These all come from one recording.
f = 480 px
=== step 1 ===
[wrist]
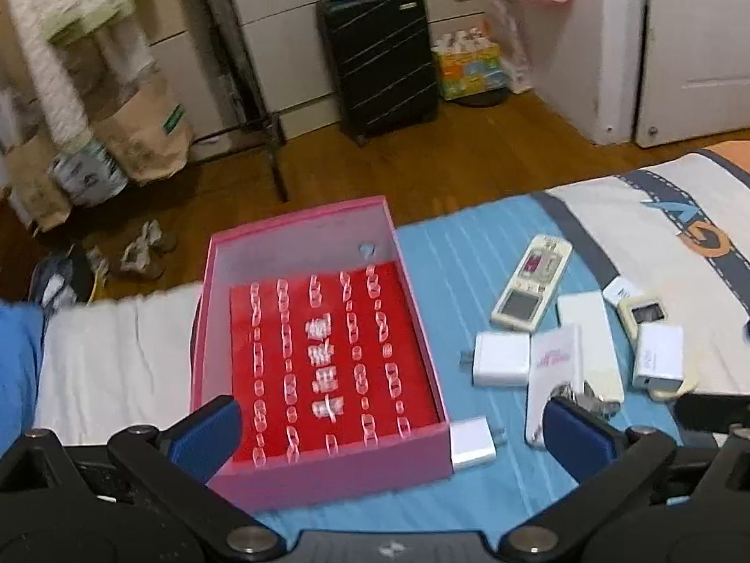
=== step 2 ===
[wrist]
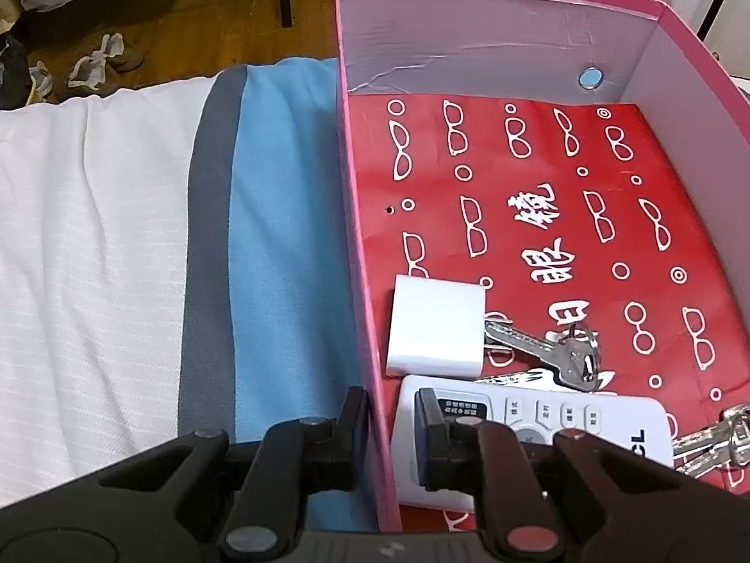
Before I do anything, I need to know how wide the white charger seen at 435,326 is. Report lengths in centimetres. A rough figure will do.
4 centimetres
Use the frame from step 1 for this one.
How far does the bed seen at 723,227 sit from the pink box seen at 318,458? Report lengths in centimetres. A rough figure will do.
60 centimetres
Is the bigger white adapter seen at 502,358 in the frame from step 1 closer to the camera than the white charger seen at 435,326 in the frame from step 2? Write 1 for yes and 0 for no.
0
